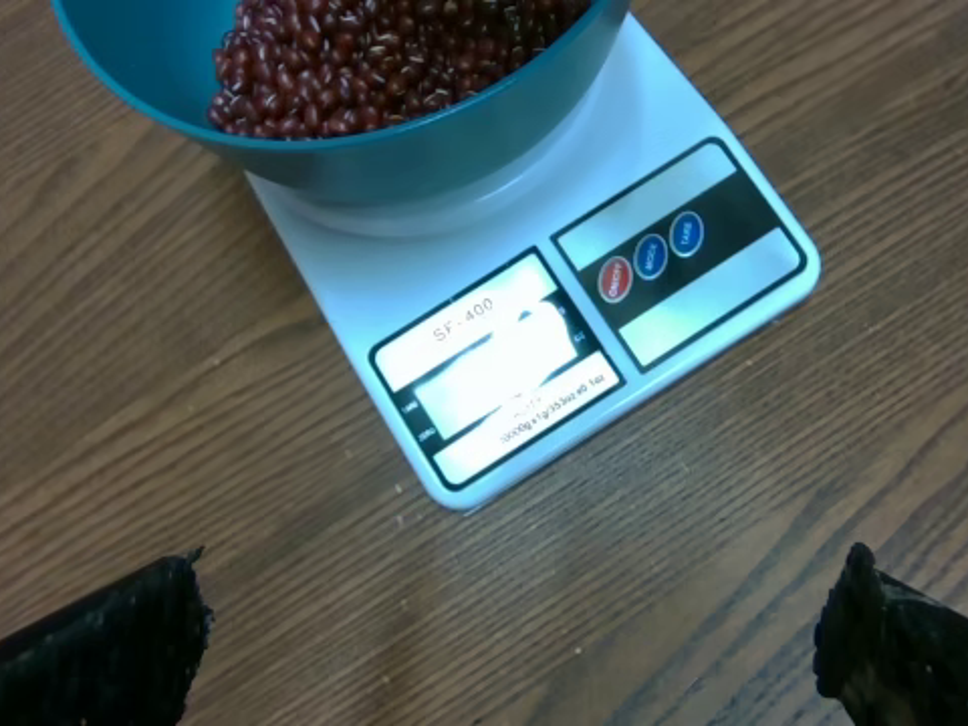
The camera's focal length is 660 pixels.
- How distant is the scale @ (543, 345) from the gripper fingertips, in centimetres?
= 12.8
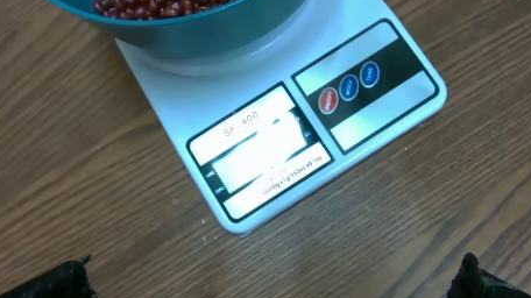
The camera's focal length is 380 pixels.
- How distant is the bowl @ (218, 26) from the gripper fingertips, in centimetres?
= 10.9
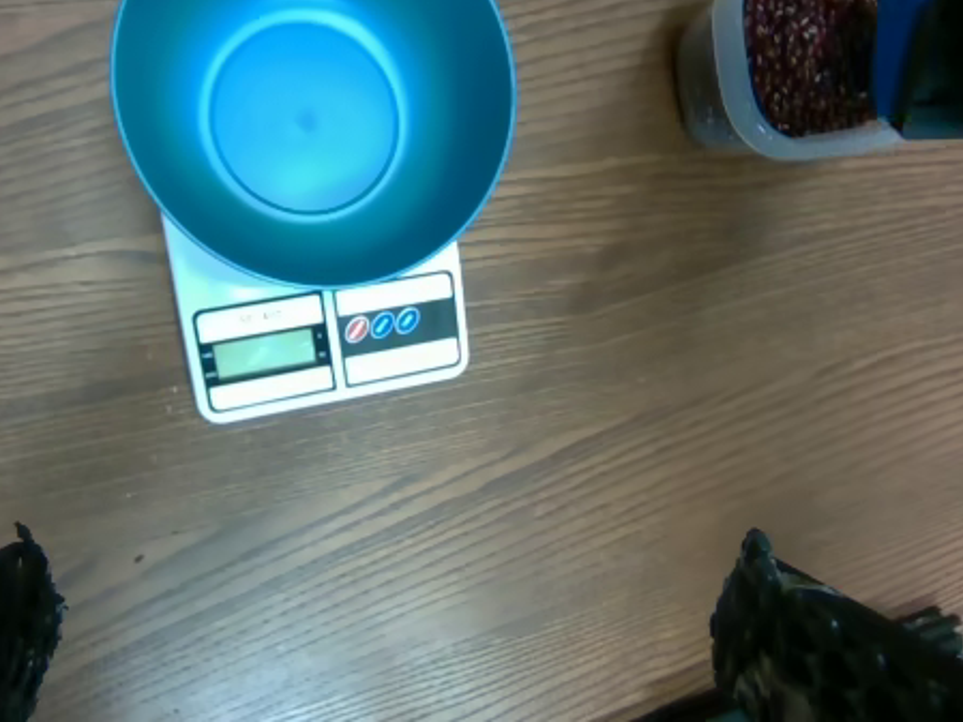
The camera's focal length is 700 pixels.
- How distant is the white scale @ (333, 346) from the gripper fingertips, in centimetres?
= 28.7
